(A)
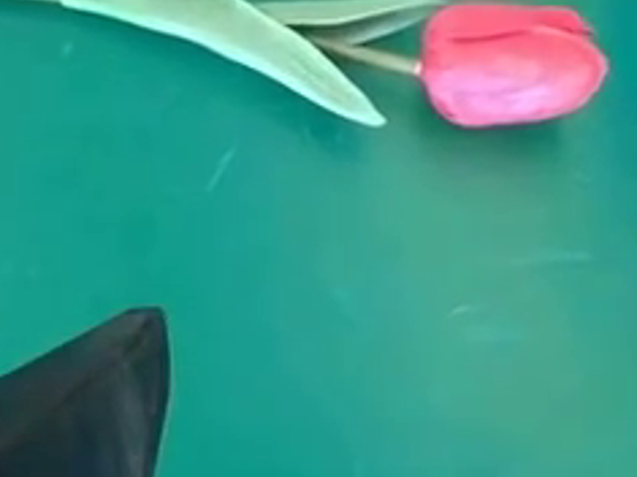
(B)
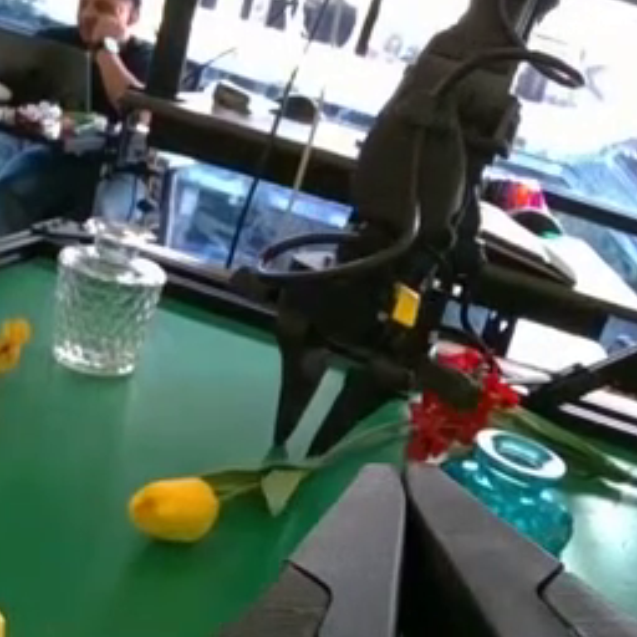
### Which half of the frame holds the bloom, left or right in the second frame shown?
Left.

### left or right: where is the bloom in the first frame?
Right.

